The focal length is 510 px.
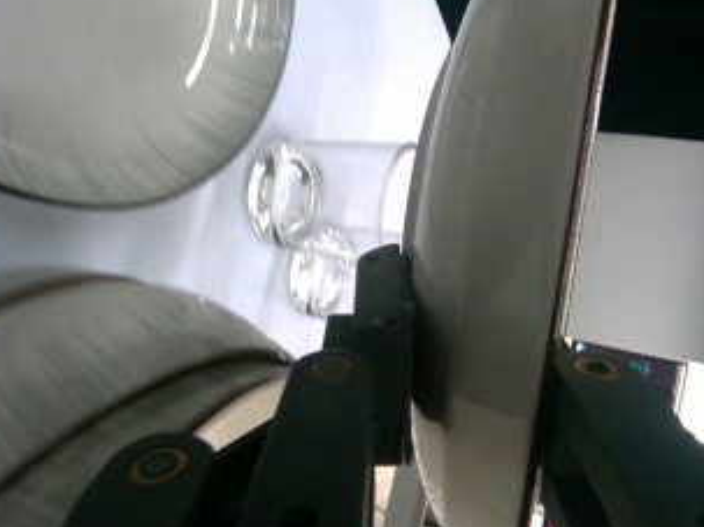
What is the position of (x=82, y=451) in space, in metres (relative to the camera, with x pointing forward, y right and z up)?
(0.095, -0.048, -0.034)

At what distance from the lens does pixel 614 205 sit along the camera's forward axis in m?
1.493

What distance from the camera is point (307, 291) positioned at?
356 mm

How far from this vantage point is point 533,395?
7.0 cm

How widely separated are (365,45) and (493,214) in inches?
13.56

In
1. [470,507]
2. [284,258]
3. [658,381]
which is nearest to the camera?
[470,507]

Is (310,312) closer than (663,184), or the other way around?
(310,312)

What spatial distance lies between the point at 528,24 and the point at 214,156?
16.2 cm

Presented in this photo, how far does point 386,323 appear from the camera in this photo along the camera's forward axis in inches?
3.32

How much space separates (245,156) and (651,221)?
59.94 inches

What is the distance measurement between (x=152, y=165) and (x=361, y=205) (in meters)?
0.134

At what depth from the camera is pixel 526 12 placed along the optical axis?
65 millimetres

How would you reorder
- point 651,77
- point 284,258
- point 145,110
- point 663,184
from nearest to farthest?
point 145,110 → point 284,258 → point 651,77 → point 663,184

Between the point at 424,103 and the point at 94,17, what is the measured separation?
0.359 meters

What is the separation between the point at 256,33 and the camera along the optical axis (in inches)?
8.94

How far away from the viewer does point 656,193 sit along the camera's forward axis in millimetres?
1436

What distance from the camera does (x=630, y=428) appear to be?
2.29 inches

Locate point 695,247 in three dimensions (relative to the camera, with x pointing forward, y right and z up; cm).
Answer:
(142.1, 101.9, 4.8)

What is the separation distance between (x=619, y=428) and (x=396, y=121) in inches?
16.28

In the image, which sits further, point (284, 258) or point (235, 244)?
point (284, 258)

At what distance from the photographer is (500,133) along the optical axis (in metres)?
0.067

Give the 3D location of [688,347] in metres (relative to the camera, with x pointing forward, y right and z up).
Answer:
(1.485, 1.041, -0.259)

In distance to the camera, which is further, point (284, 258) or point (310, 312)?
point (310, 312)
